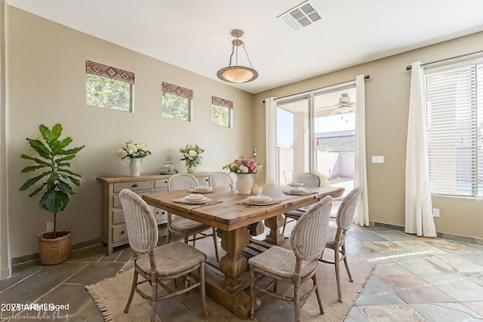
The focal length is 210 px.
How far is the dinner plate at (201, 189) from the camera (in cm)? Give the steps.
Edges: (193, 189), (212, 189)
Real size ≈ 22.3 cm
Size in pixels = 212 - 193 = 19 px
Depth = focal length · real size / size in pixels = 210 · 22.3 / 19 = 246.5 cm
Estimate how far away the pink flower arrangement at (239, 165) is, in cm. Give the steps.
Edges: (223, 166), (260, 168)
Real size ≈ 38.8 cm
Size in pixels = √((260 - 223)² + (168 - 166)²) = 37 px
Depth = focal length · real size / size in pixels = 210 · 38.8 / 37 = 220.2 cm
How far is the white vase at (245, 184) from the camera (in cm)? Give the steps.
Edges: (244, 173), (244, 194)
Real size ≈ 22.1 cm
Size in pixels = 194 - 173 = 21 px
Depth = focal length · real size / size in pixels = 210 · 22.1 / 21 = 221.0 cm
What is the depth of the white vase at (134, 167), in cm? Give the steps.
Edges: (133, 157), (133, 177)
Real size ≈ 27.5 cm
Size in pixels = 177 - 157 = 20 px
Depth = focal length · real size / size in pixels = 210 · 27.5 / 20 = 288.8 cm
